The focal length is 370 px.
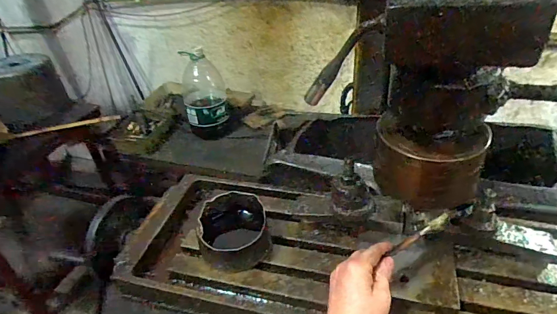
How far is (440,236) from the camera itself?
52.3 centimetres

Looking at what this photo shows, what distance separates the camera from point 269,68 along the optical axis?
1876 millimetres

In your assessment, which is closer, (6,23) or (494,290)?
(494,290)

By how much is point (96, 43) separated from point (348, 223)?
195.9 cm

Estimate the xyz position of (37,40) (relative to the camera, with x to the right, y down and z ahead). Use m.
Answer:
(-1.202, -0.579, 1.848)

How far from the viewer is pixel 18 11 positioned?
5.761ft

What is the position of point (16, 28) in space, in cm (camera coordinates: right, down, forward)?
(-123.6, -60.5, 175.2)

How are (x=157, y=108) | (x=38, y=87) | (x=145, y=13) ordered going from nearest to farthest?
1. (x=38, y=87)
2. (x=157, y=108)
3. (x=145, y=13)

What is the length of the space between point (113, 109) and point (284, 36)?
3.714 ft

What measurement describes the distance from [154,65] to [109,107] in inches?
14.01

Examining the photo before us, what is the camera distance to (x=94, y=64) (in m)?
2.04

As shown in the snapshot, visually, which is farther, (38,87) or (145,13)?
(145,13)

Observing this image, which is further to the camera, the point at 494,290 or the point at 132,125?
the point at 132,125

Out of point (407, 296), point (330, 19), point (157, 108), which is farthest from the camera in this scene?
point (157, 108)

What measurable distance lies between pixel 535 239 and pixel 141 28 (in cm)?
211.6

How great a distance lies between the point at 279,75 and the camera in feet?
6.19

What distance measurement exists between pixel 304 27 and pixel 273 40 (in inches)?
6.48

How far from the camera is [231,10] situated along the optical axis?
1754mm

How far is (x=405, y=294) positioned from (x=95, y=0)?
2120mm

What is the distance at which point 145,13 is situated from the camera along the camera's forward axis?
2.00 m

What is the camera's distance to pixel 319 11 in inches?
62.67

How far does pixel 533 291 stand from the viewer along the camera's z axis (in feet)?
1.56

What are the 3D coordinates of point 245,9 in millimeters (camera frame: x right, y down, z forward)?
(-153, -678, 1705)
